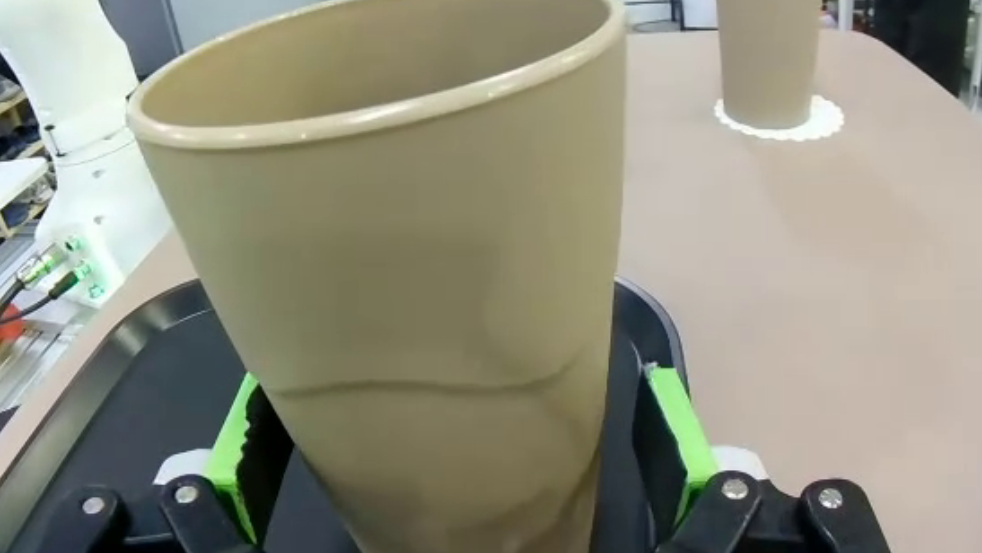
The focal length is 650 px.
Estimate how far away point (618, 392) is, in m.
0.229
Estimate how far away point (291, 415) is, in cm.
10.8
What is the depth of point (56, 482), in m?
0.217
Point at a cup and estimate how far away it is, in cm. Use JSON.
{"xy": [386, 167], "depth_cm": 7.6}
